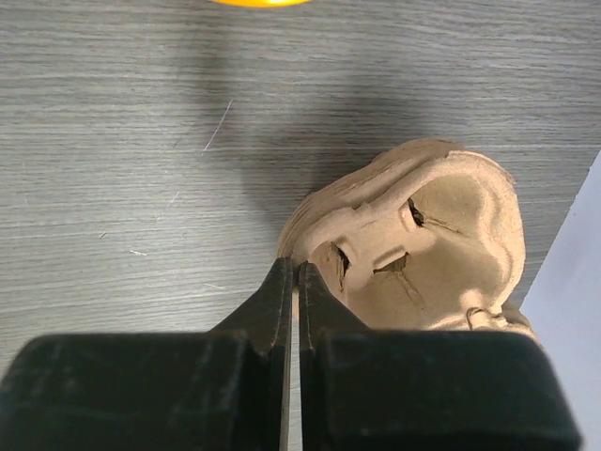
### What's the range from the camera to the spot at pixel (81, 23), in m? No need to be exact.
Approx. 0.14 meters

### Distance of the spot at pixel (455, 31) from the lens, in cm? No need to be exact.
Approx. 17 centimeters

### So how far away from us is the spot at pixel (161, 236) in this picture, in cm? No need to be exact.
Approx. 19 centimeters

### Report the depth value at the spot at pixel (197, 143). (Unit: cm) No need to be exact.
Approx. 17 centimeters

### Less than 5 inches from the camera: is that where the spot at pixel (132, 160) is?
No

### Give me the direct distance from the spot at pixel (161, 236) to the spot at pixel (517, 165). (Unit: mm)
Approx. 215 millimeters

